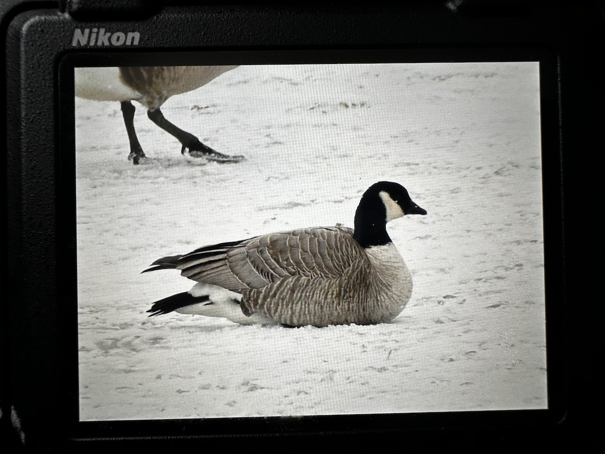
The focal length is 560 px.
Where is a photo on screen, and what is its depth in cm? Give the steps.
Position in the image: (295, 188)
Edge pixels: (77, 242), (542, 232)
Span in pixels = √((542 − 77)² + (242 − 232)²) = 465 px
Physical span ≈ 6.3 cm
Distance from the camera = focal length × physical span / span in pixels = 560 × 6.3 / 465 = 7.6 cm
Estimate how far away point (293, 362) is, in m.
0.075
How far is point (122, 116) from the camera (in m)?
0.075
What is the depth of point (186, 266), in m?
0.075
